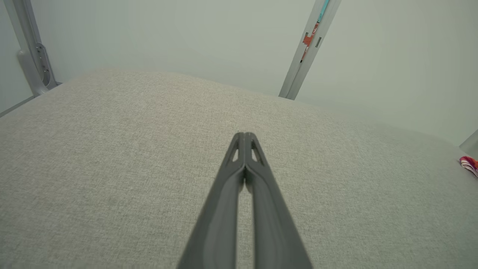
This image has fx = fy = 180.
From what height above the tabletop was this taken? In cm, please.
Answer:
~18 centimetres
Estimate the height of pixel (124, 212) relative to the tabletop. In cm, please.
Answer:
~0 centimetres
